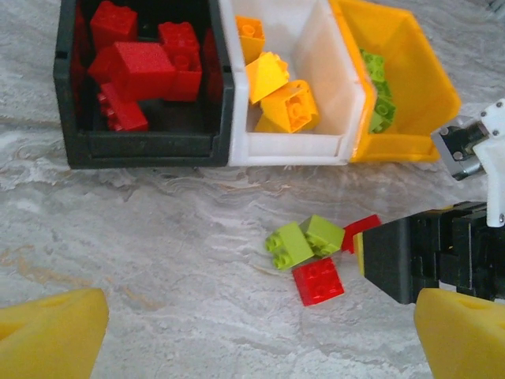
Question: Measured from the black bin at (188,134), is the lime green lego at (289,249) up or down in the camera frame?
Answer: down

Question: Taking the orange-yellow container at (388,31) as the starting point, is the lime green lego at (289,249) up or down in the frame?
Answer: down

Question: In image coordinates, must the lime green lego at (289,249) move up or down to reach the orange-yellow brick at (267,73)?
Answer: up

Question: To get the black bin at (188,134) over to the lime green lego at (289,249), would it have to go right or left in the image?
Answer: right

